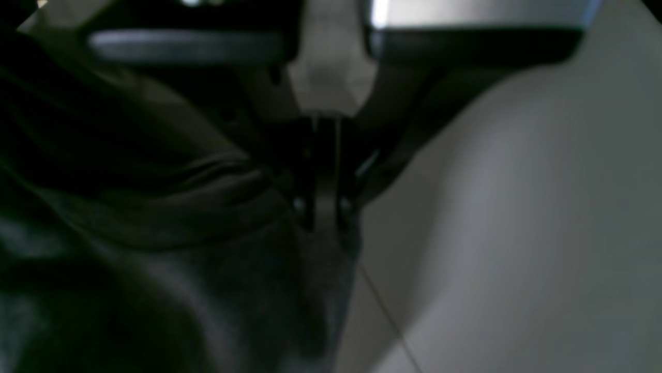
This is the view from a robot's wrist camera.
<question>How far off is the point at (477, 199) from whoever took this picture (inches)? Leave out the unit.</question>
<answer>7.6</answer>
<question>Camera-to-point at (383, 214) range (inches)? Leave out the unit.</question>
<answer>7.4</answer>
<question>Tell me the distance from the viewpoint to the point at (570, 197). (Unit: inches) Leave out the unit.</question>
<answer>7.9</answer>
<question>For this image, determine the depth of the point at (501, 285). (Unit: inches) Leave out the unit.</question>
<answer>7.9</answer>
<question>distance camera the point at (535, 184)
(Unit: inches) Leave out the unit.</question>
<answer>7.7</answer>
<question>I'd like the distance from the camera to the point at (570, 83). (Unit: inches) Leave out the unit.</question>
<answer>7.7</answer>
